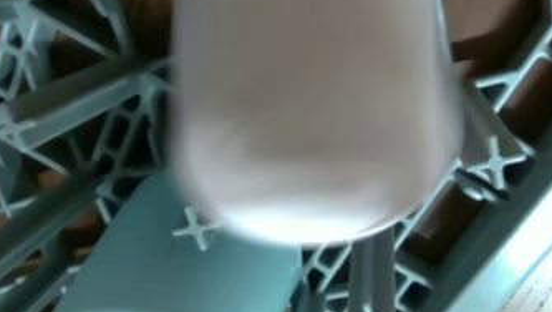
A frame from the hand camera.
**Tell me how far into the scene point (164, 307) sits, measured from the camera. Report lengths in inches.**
5.3 inches

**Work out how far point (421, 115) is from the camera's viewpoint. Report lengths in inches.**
4.0 inches

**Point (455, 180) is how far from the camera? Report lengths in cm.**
20.0 centimetres

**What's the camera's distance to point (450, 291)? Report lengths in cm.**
20.4 centimetres

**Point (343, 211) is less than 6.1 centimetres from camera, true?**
no

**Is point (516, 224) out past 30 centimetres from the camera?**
no

